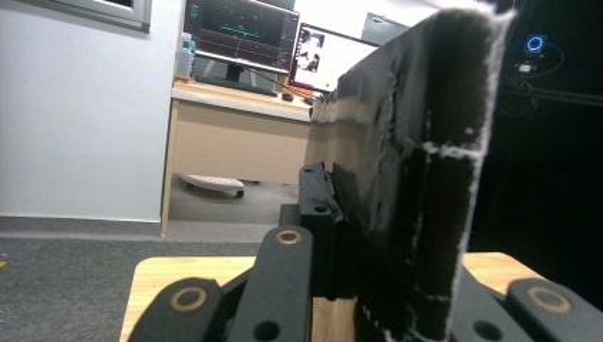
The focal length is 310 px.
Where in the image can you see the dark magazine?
(418,171)

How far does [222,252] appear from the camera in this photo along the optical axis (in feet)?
4.841

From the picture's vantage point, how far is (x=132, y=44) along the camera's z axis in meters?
1.193

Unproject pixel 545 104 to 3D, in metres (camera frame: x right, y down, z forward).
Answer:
(1.086, -0.296, 1.366)

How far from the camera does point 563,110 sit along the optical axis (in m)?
1.303

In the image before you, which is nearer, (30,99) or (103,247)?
(30,99)

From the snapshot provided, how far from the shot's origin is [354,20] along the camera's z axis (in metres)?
2.351

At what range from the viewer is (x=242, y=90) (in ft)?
5.353

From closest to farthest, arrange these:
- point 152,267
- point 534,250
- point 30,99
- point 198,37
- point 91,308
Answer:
point 152,267 < point 91,308 < point 30,99 < point 534,250 < point 198,37

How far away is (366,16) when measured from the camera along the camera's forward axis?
93.15 inches

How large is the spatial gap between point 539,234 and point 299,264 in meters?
1.737

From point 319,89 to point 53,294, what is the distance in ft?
5.203

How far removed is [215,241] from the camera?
154.5 centimetres

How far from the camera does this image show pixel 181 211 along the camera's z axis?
1.742 m

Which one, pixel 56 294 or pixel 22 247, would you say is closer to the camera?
pixel 56 294

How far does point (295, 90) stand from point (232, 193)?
2.648ft

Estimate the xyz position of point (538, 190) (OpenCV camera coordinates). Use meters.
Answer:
(1.078, 0.088, 1.397)

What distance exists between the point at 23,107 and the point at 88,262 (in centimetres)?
64.2
